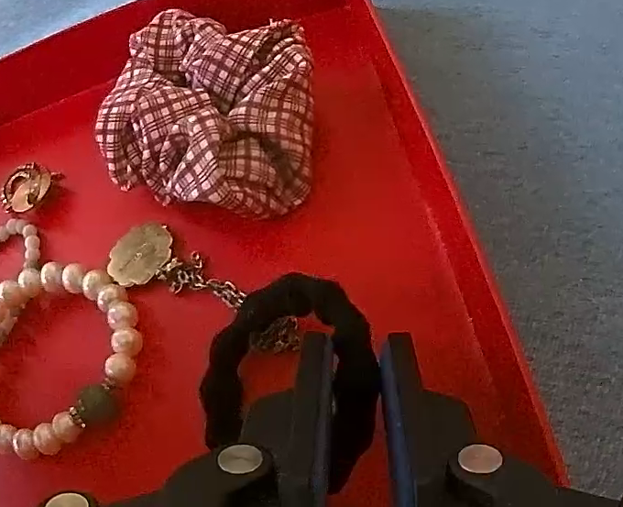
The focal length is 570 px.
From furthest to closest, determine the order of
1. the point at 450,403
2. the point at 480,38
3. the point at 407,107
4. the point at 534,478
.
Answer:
the point at 480,38, the point at 407,107, the point at 450,403, the point at 534,478

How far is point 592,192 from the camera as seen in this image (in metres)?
0.160

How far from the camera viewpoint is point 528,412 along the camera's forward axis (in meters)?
0.109

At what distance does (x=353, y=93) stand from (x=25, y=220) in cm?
13.9

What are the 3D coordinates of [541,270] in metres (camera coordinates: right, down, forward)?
(0.066, 0.006, 0.153)

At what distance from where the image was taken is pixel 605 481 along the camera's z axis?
12.0cm

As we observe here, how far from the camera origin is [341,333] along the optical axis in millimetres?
128

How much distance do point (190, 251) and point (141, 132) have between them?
43mm

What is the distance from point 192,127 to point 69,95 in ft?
0.392

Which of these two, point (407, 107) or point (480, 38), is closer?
point (407, 107)

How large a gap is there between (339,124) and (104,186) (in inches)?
3.67

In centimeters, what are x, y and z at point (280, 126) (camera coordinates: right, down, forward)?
(-1.0, -4.0, 17.4)

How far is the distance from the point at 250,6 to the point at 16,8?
0.187m

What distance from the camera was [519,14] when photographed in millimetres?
207

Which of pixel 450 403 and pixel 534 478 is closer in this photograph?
pixel 534 478

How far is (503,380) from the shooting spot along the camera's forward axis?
127mm

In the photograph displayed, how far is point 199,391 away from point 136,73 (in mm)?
115

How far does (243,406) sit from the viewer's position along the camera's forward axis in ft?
0.496

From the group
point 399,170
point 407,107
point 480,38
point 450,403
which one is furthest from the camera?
point 480,38

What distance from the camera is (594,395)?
132 mm

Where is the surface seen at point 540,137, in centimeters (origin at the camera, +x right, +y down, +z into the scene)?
(7.7, -3.8, 17.5)

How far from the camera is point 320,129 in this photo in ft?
0.644
